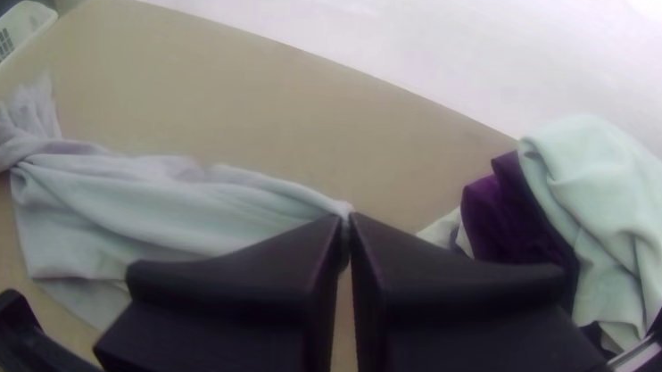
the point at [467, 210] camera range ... 22.3 centimetres
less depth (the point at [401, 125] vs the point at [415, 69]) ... The point at [401, 125]
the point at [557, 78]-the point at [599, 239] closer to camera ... The point at [599, 239]
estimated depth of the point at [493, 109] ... 48.5 centimetres
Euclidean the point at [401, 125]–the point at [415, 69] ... 17.1 centimetres
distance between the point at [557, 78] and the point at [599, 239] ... 41.0 centimetres
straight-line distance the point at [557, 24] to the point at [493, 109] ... 19.7 centimetres
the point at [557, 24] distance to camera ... 34.0 centimetres
